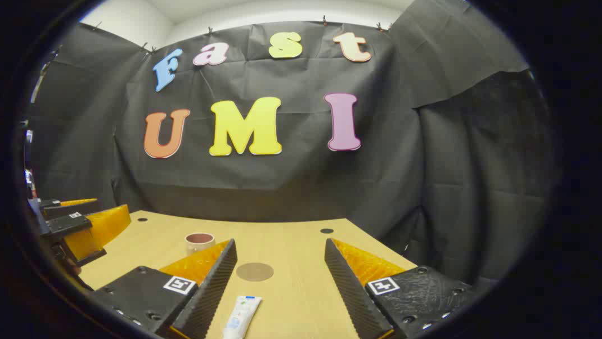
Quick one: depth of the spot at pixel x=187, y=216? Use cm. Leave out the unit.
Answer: 77.7
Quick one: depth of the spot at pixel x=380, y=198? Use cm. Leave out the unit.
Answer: 78.9
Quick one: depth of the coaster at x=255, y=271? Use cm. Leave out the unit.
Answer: 39.6
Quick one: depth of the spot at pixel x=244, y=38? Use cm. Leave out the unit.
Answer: 81.5
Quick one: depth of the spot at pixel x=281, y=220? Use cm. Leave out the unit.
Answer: 83.5
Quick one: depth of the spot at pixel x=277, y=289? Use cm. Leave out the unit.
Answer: 32.2
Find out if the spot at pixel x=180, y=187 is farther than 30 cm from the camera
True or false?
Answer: true
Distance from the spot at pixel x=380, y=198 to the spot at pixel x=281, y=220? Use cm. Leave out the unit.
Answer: 48.4
